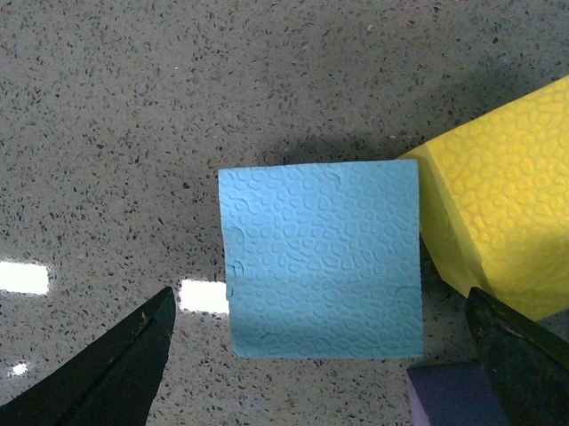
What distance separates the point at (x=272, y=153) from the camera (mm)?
around 162mm

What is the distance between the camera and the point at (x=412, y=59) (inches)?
around 6in

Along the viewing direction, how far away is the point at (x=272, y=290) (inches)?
around 4in

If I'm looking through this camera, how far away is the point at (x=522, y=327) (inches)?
around 3in

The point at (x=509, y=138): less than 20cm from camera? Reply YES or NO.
YES

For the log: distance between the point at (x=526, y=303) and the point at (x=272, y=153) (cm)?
around 11cm

